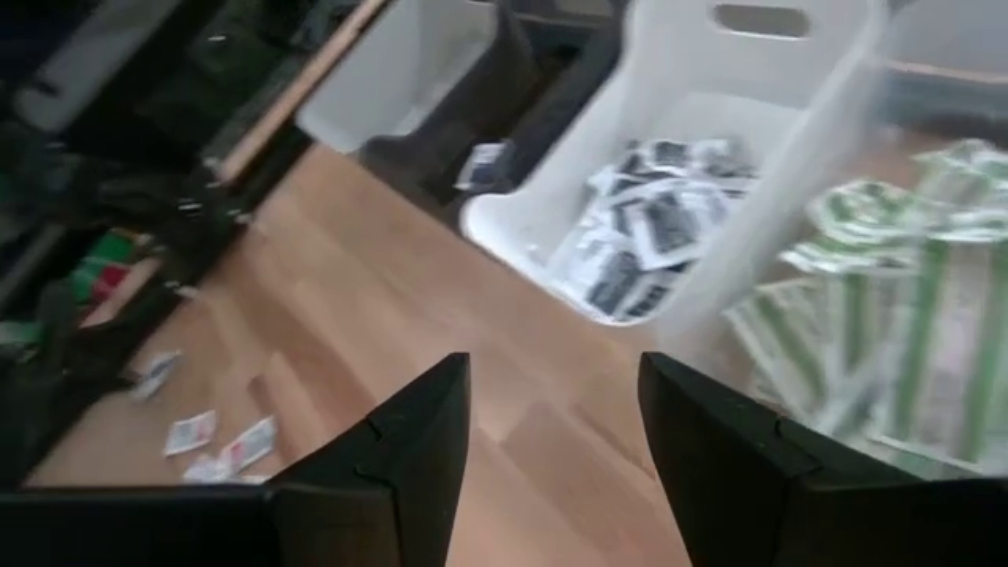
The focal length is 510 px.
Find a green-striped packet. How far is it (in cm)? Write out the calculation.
Position in the image: (947, 363)
Edges: (932, 457), (965, 247)
Apparent size = sqrt((965 - 932)**2 + (457 - 247)**2) = 213 px
True size ~ 7.6 cm
Depth = focal length * true size / apparent size = 510 * 7.6 / 213 = 18.2 cm
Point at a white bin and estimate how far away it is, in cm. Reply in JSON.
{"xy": [709, 81], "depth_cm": 33.2}
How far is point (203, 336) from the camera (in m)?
0.53
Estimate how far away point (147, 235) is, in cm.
56.0
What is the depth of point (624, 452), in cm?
26.5
